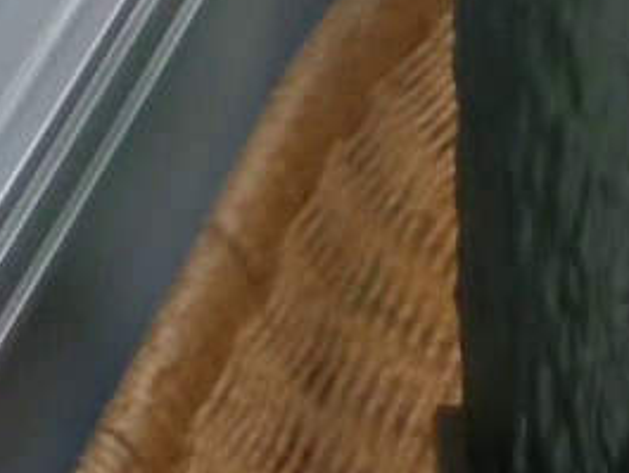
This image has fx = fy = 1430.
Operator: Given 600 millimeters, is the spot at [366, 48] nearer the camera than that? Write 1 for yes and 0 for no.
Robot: 1
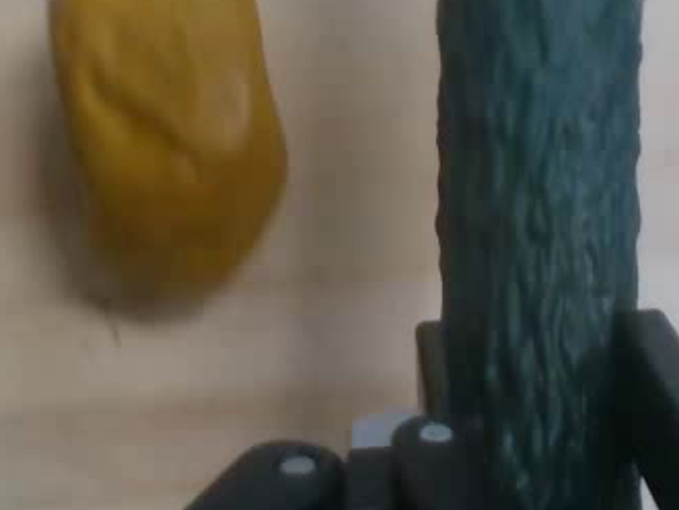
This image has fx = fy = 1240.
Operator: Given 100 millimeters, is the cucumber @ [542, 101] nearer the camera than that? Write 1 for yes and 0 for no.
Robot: 0
